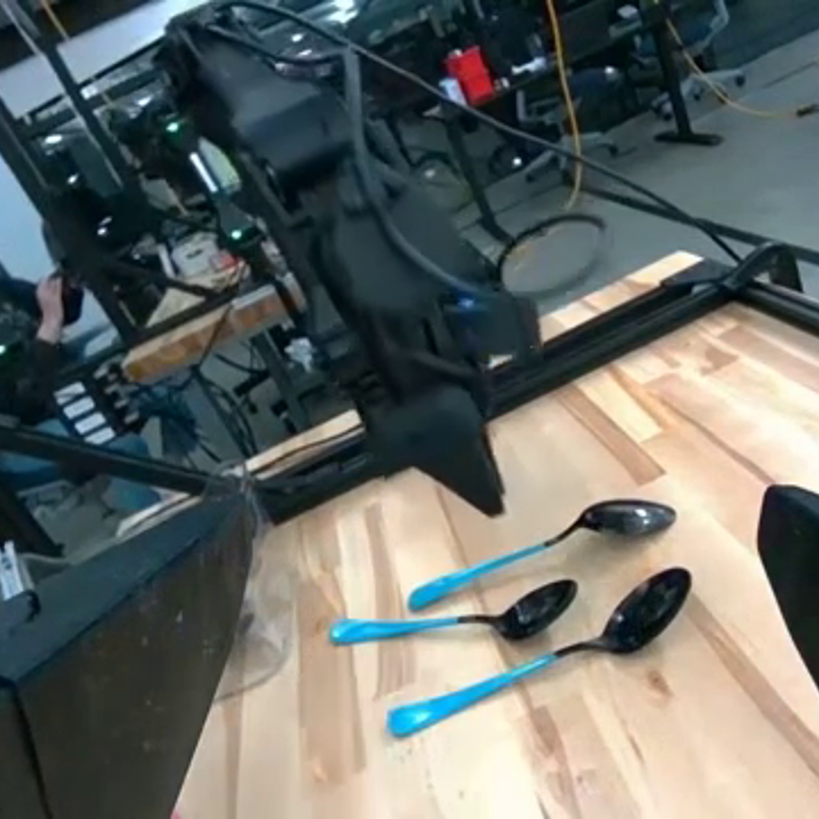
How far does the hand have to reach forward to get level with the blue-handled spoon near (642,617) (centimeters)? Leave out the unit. 26.6
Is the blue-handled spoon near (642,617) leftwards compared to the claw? no
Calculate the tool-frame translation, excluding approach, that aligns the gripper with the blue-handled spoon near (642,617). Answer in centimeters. 10.1 right / 20.8 down
